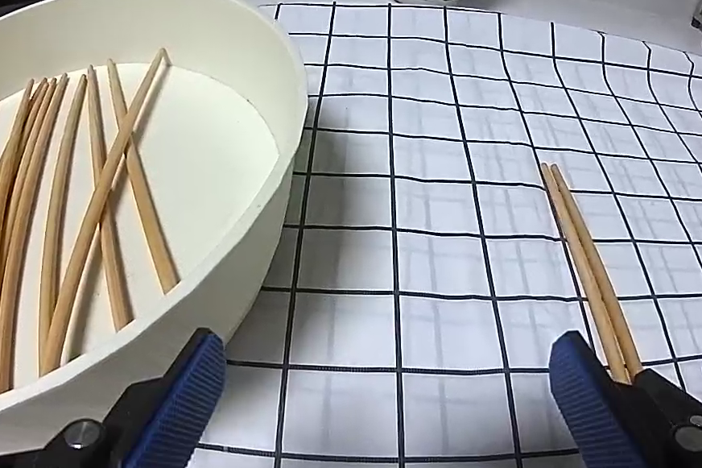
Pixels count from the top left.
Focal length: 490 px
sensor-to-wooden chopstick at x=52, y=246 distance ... 189 mm
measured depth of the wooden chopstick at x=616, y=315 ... 223 mm
